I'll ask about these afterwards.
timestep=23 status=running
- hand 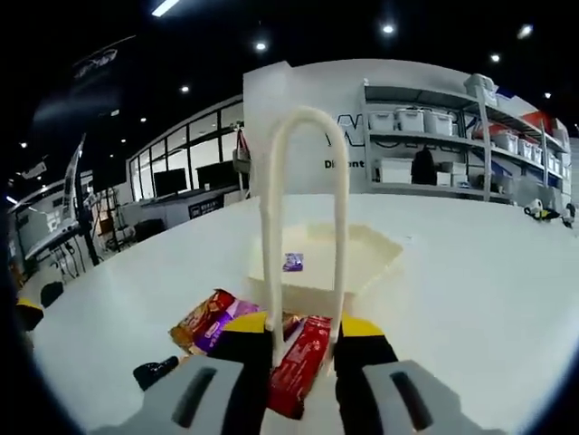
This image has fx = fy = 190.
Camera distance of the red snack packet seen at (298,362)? It's about 0.1 meters away.
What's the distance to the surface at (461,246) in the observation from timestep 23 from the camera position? Depth: 0.3 meters.
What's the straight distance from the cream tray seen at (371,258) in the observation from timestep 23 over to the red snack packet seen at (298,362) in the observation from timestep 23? Approximately 0.2 meters.
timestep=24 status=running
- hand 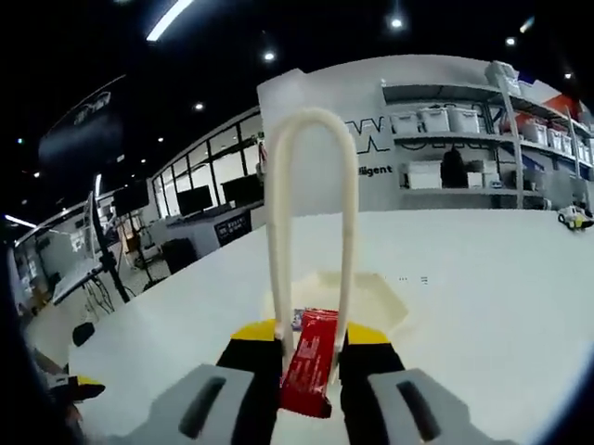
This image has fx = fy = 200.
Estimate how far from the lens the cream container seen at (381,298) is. Roughly 0.3 meters from the viewpoint.
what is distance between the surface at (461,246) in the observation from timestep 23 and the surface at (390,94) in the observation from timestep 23 Estimated: 2.2 meters.
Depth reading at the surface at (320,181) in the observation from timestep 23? The camera is 2.5 meters from the surface at (320,181) in the observation from timestep 23.
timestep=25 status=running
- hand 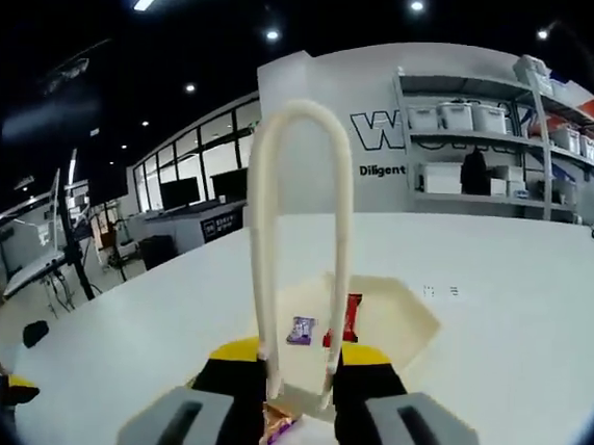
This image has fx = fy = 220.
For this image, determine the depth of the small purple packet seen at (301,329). It's roughly 0.2 meters from the lens.
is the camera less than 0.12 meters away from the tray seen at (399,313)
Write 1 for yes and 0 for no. 0
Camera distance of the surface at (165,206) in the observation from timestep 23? Close to 1.9 meters.
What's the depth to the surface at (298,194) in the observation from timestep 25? 2.6 meters.
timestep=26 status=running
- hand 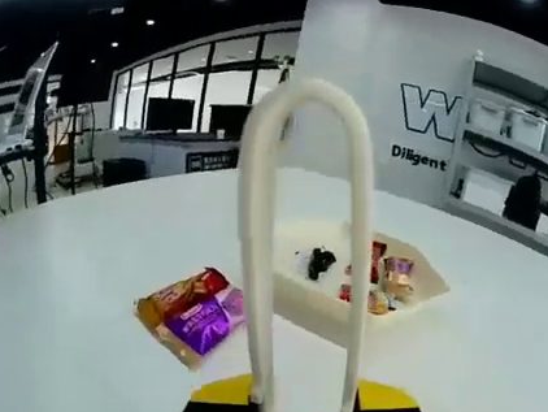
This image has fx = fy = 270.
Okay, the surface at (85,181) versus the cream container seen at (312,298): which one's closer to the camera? Should be the cream container seen at (312,298).
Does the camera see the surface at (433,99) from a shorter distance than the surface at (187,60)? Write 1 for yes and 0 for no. 1
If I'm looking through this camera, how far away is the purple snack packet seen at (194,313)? 0.2 meters or so.
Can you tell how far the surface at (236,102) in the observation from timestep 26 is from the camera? 3.6 meters.
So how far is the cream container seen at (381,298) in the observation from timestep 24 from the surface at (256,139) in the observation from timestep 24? I get 3.6 meters.
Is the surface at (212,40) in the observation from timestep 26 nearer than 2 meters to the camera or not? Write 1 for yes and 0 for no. 0
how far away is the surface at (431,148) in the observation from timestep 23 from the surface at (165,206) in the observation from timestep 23 Somewhere around 3.4 meters.
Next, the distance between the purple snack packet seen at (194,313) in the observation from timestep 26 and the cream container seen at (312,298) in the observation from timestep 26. Somewhere around 0.1 meters.
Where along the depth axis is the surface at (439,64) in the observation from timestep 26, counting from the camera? That's 1.9 meters.
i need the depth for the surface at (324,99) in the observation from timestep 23 It's 2.1 meters away.
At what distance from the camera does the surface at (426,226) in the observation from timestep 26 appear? I'd estimate 0.6 meters.
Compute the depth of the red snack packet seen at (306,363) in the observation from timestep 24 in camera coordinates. Maybe 0.1 meters.
